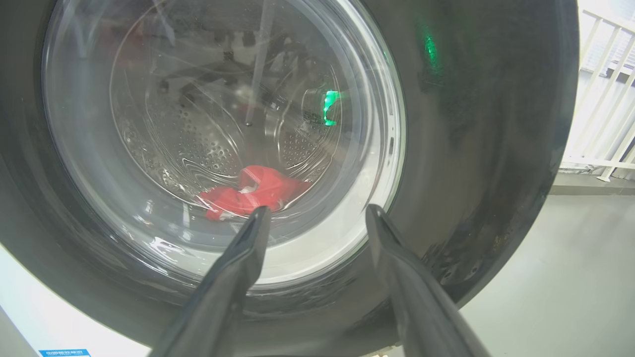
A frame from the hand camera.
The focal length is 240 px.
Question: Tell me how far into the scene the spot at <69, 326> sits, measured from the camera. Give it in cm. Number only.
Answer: 30.1

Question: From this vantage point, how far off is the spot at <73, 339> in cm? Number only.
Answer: 31.1

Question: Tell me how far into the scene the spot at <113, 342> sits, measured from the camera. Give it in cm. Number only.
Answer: 32.7

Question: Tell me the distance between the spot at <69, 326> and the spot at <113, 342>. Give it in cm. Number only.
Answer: 6.1

